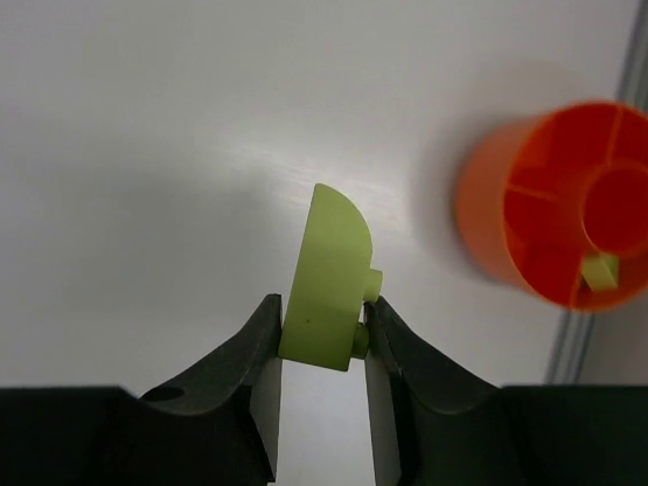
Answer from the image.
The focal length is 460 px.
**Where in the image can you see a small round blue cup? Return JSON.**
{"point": null}

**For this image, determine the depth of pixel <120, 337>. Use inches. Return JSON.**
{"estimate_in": 14.6}

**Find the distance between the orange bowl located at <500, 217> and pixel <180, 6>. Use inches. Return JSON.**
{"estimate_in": 11.1}

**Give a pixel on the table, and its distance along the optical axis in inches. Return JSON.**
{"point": [127, 124], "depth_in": 13.8}

